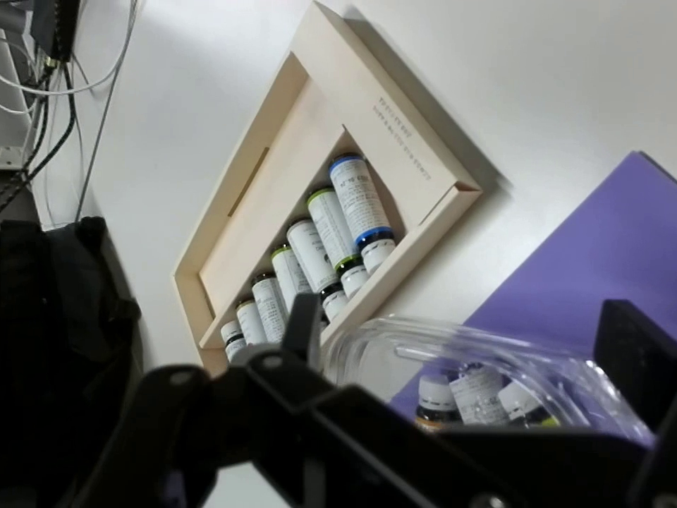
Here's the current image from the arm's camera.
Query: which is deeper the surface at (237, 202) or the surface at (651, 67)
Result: The surface at (237, 202).
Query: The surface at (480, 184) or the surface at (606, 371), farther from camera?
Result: The surface at (480, 184).
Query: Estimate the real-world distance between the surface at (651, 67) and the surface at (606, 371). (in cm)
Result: About 14.1 cm.
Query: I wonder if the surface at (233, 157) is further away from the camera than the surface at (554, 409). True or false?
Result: True.
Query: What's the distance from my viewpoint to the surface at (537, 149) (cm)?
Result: About 25.3 cm.
